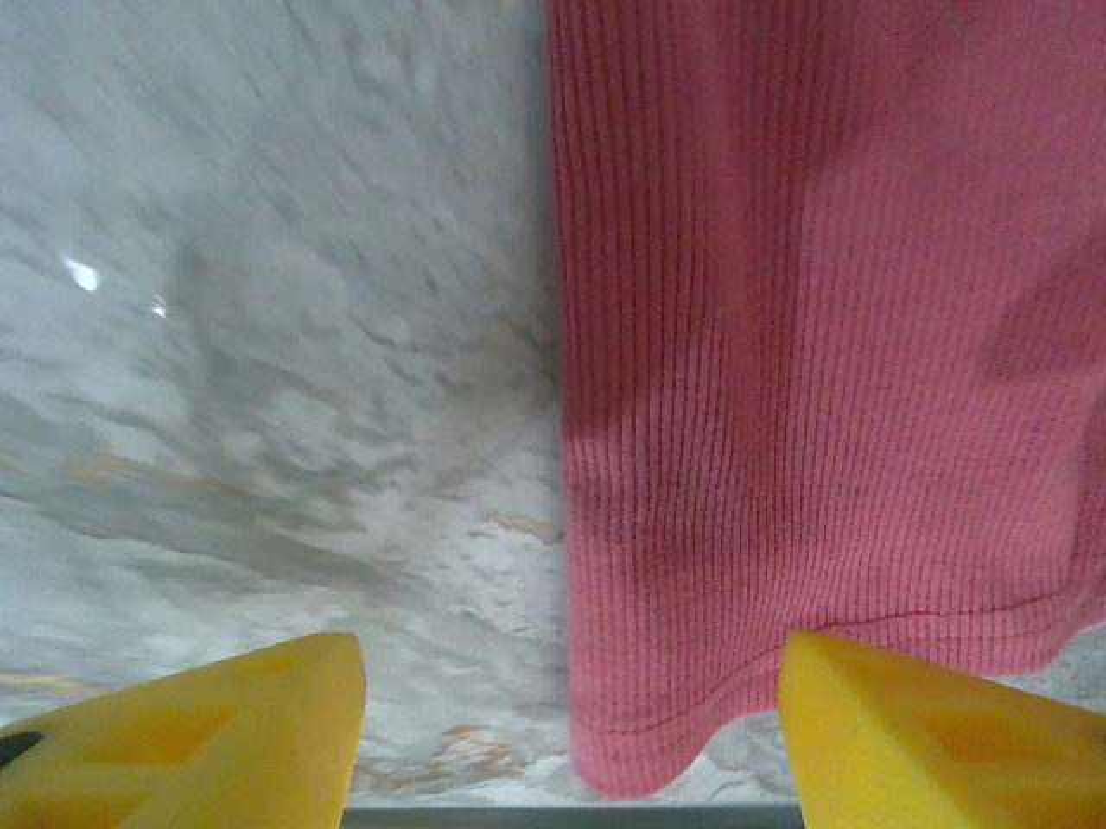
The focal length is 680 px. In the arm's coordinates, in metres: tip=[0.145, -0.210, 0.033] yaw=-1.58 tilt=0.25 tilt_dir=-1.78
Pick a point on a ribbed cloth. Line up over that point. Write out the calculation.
Ribbed cloth: pixel (832, 206)
Where the gripper would land: (538, 566)
Offset right in the picture: about 0.040 m
Offset up in the picture: about 0.057 m
Picture right, in the arm's axes = (cos(yaw), sin(yaw)) = (cos(-1.58), sin(-1.58)) = (-0.009, -1.000)
Picture up, in the arm's axes = (-sin(yaw), cos(yaw)) = (1.000, -0.009)
Move = offset right * picture right + offset up * picture up = 0.040 * (-0.009, -1.000) + 0.057 * (1.000, -0.009) = (0.057, -0.041) m
Goal = tip + move = (0.145, -0.210) + (0.057, -0.041) = (0.202, -0.251) m
Distance to move = sqrt(0.057^2 + (-0.041)^2) = 0.070 m
Lined up to begin with (within 0.02 m)? 0.070 >= 0.02, so no
